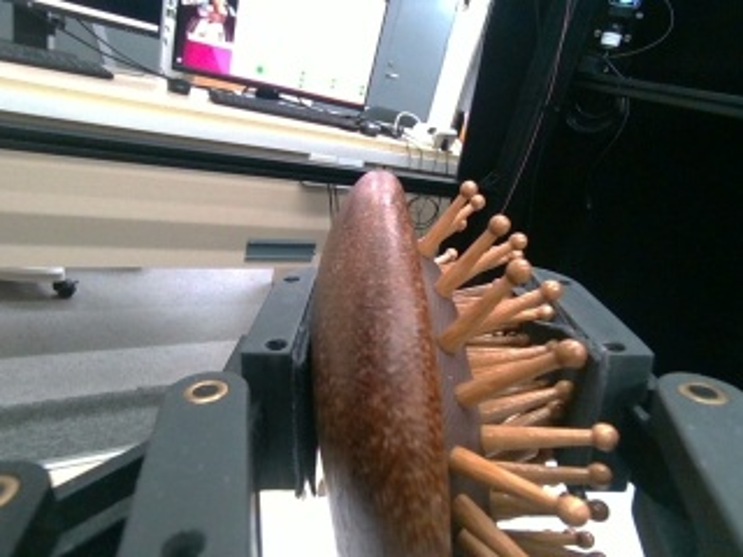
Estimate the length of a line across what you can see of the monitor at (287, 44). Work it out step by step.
Real size ≈ 61.5 cm
Endpoints: (172, 30), (375, 55)
Size in pixels = √((375 − 172)² + (55 − 30)²) = 205 px
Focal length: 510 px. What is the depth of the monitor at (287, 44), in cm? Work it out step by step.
Depth = focal length × real size ÷ size in pixels = 510 × 61.5 ÷ 205 = 153.0 cm
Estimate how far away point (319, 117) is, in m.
1.482
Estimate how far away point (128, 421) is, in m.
1.242
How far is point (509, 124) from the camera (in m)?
1.283
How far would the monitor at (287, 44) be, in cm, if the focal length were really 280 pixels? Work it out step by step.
Depth = focal length × real size ÷ size in pixels = 280 × 61.5 ÷ 205 = 84.0 cm
